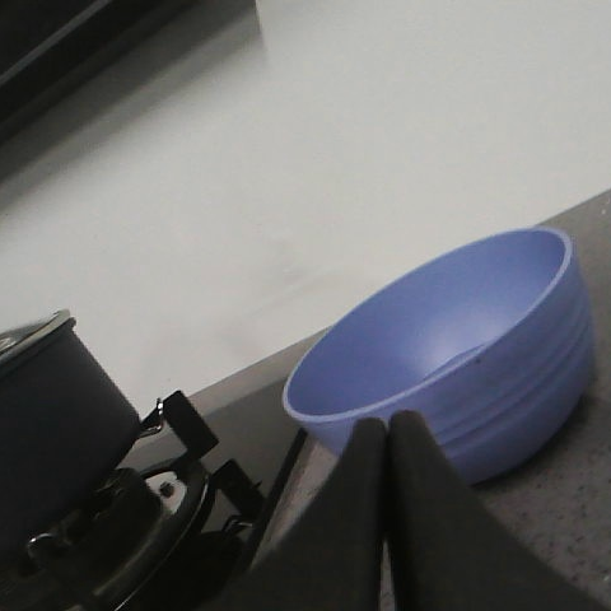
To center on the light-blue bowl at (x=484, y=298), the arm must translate right.
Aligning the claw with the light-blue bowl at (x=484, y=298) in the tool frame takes 0.055 m right and 0.053 m down.
